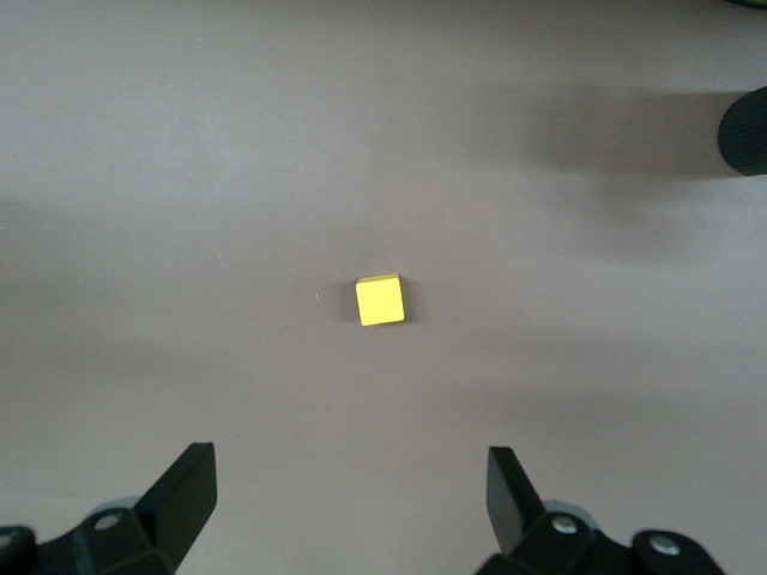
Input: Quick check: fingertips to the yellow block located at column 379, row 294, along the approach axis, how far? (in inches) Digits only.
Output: 14
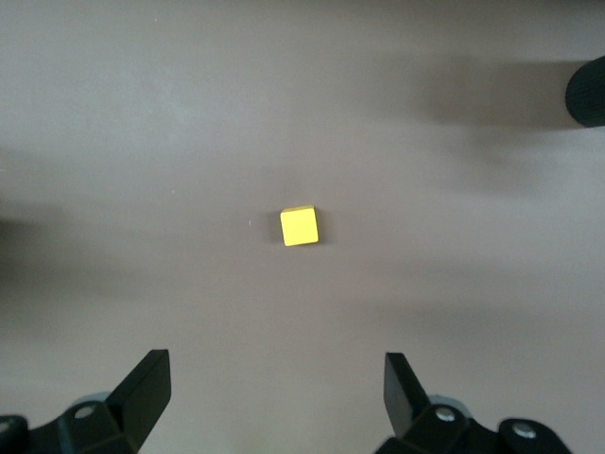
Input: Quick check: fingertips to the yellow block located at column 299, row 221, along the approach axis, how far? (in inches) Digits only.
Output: 14
